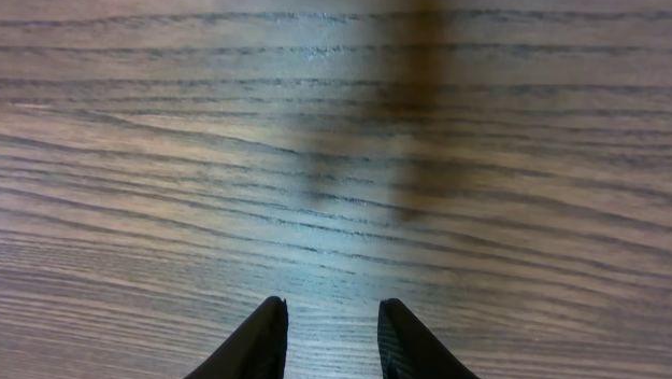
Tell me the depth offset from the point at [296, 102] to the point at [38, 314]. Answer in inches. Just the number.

2.3

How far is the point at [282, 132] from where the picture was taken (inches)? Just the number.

4.1

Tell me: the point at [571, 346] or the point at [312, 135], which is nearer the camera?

point at [312, 135]

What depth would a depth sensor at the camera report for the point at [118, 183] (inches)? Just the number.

4.6

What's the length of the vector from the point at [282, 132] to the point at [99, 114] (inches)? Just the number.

2.3

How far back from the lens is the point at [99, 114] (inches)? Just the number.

4.2

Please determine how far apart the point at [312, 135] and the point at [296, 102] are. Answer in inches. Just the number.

0.4

